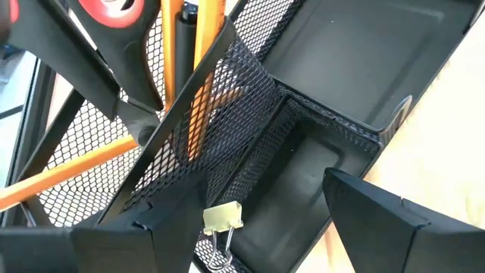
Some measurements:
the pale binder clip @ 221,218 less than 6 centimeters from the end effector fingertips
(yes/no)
Yes

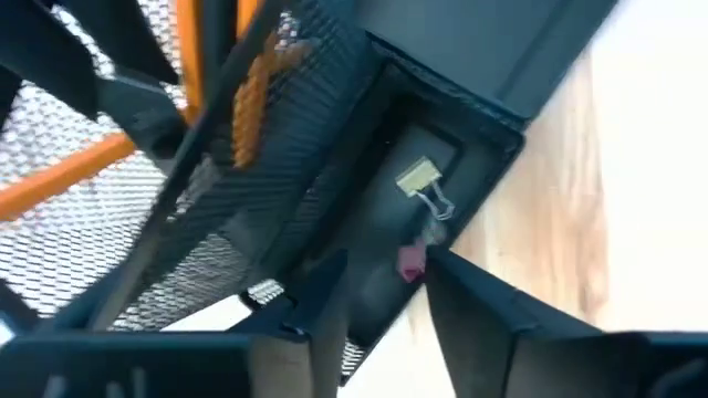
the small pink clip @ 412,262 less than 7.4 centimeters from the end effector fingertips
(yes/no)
Yes

